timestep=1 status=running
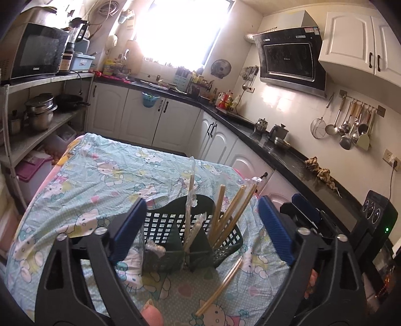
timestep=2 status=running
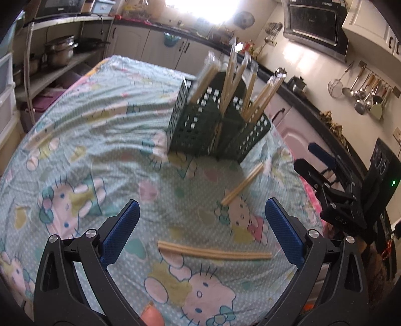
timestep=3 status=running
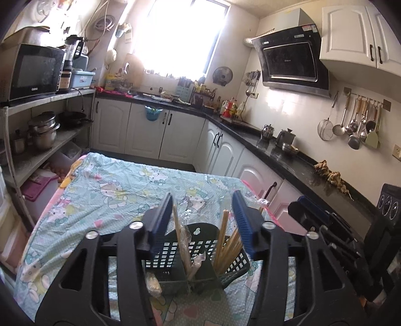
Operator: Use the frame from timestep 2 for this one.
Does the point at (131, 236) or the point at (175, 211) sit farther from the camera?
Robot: The point at (175, 211) is the farther one.
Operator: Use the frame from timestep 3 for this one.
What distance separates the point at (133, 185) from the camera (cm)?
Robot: The camera is 49.3cm from the point at (133, 185).
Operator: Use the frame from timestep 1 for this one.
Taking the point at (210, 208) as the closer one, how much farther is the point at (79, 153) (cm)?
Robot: Close to 15.4cm.
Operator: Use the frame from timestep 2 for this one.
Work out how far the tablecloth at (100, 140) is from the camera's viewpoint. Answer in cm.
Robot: Approximately 23.3cm.
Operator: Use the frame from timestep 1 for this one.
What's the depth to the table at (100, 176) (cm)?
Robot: Approximately 40.0cm.
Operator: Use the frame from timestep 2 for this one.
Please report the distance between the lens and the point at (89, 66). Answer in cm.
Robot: It's about 91.8cm away.
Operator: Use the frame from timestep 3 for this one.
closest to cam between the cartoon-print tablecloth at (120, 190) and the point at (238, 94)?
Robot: The cartoon-print tablecloth at (120, 190) is closest.
